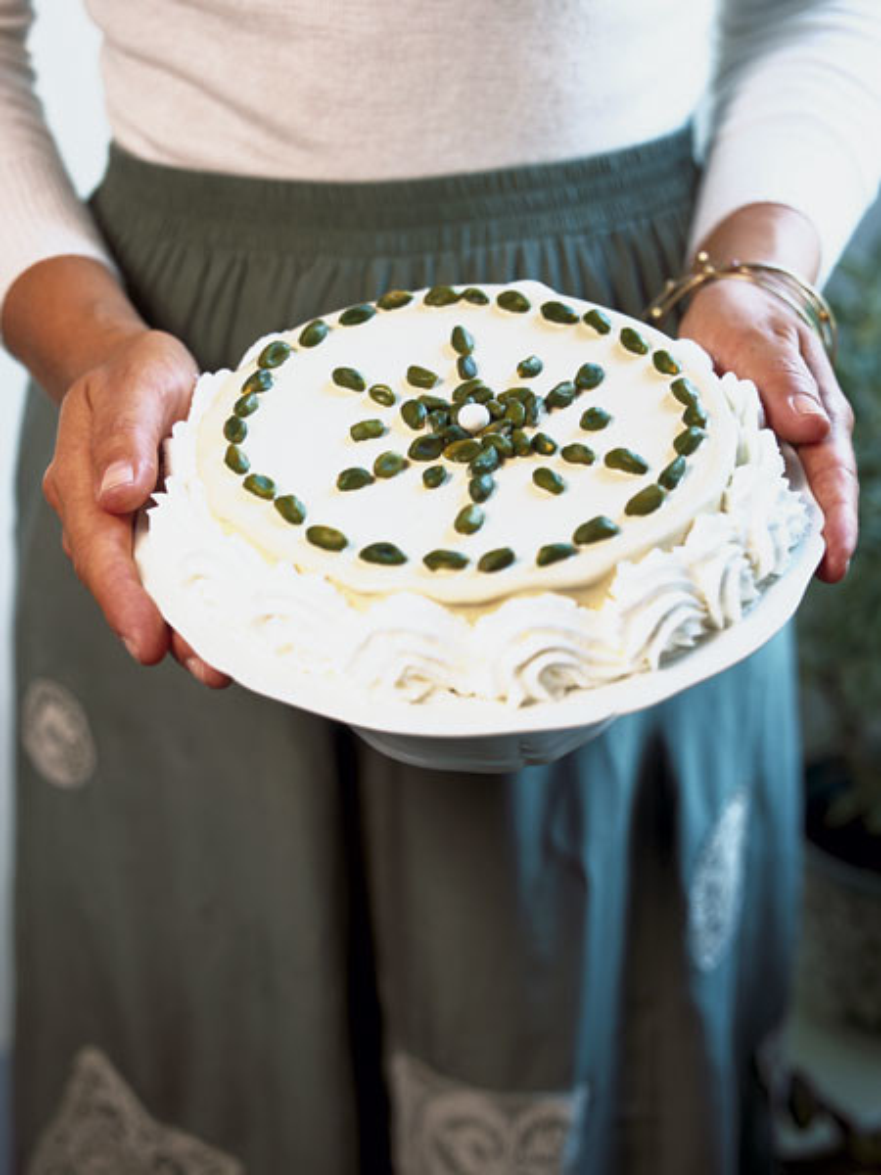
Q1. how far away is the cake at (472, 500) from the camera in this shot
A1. 32.1 inches.

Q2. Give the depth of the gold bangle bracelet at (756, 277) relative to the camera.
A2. 36.2 inches.

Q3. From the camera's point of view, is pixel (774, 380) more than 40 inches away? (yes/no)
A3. No.

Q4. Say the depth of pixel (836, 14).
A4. 39.9 inches.

